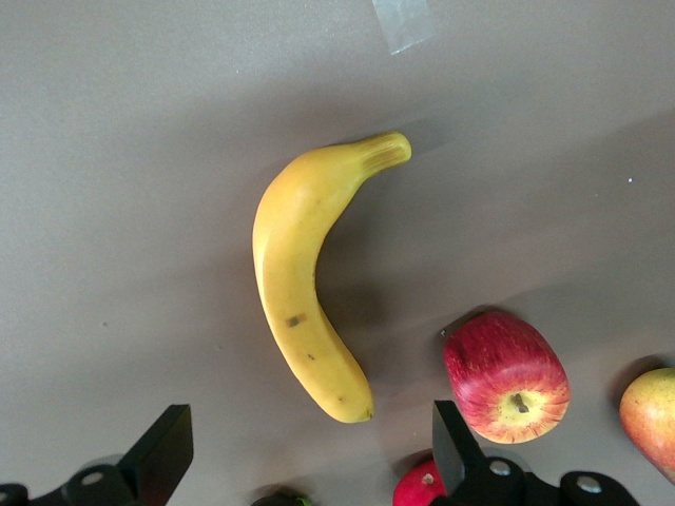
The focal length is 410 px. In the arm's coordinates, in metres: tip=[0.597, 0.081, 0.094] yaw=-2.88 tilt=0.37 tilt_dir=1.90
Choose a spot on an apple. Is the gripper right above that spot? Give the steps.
Apple: pixel (507, 374)
Spot straight below the gripper: (318, 312)
Error right in the picture ~ 0.102 m
Error up in the picture ~ -0.027 m
Picture right, in the arm's axes = (cos(yaw), sin(yaw)) = (cos(-2.88), sin(-2.88)) = (-0.966, -0.259)
Picture up, in the arm's axes = (-sin(yaw), cos(yaw)) = (0.259, -0.966)
Move = error right * picture right + error up * picture up = 0.102 * (-0.966, -0.259) + (-0.027) * (0.259, -0.966) = (-0.106, 0.000) m
Target = tip + move = (0.597, 0.081) + (-0.106, 0.000) = (0.491, 0.081) m
Distance to move = sqrt((-0.106)**2 + 0.000**2) = 0.106 m
Lined up (within 0.02 m)? 0.106 >= 0.02, so no
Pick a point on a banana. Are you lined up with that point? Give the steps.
Banana: pixel (306, 199)
Spot straight below the gripper: (318, 312)
Error right in the picture ~ -0.003 m
Error up in the picture ~ 0.066 m
Picture right, in the arm's axes = (cos(yaw), sin(yaw)) = (cos(-2.88), sin(-2.88)) = (-0.966, -0.259)
Picture up, in the arm's axes = (-sin(yaw), cos(yaw)) = (0.259, -0.966)
Move = error right * picture right + error up * picture up = -0.003 * (-0.966, -0.259) + 0.066 * (0.259, -0.966) = (0.020, -0.063) m
Target = tip + move = (0.597, 0.081) + (0.020, -0.063) = (0.617, 0.018) m
Distance to move = sqrt(0.020**2 + (-0.063)**2) = 0.066 m
Lined up (within 0.02 m)? 0.066 >= 0.02, so no
